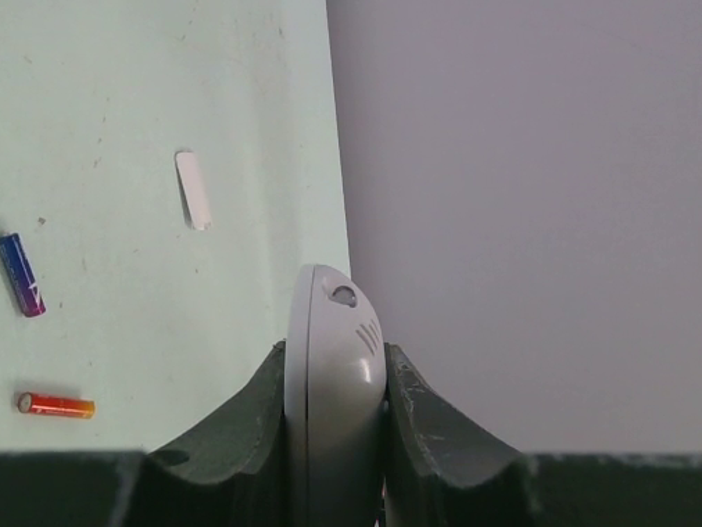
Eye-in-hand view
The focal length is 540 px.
### Taking depth into account, what's the distance between pixel (500, 233) and pixel (125, 325)?
A) 111.9 cm
B) 29.7 cm
C) 57.6 cm
C

### Could you tell me how far apart pixel (568, 25) and pixel (672, 390) really are?
A) 51.5 cm
B) 24.1 cm
A

### Quick check: how far is pixel (122, 246) from pixel (53, 121)?
A) 3.9 cm
B) 8.4 cm
C) 1.8 cm
B

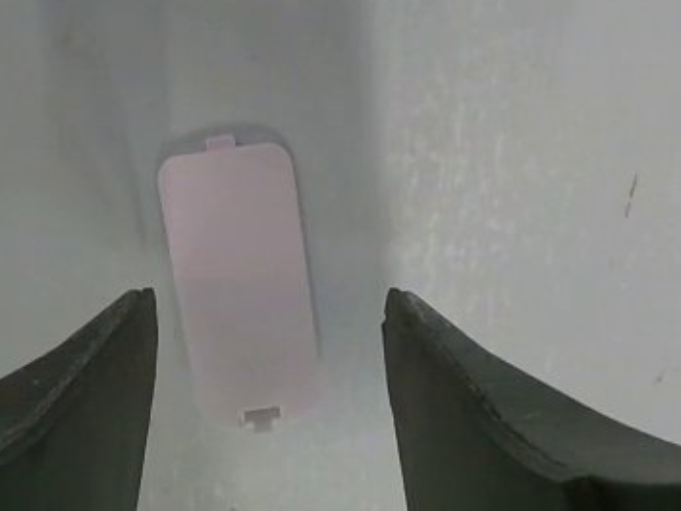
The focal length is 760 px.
### Taking depth into account, what's the distance between pixel (558, 218) and pixel (263, 126)?
A) 3.9 cm
B) 10.9 cm
C) 2.3 cm
D) 6.5 cm
D

### Could you tell me how far apart pixel (458, 20) and pixel (531, 444) really are?
A) 9.4 cm
B) 19.3 cm
A

### Quick check: how far is pixel (355, 434) from pixel (560, 357)?
A) 4.9 cm
B) 3.4 cm
C) 2.4 cm
A

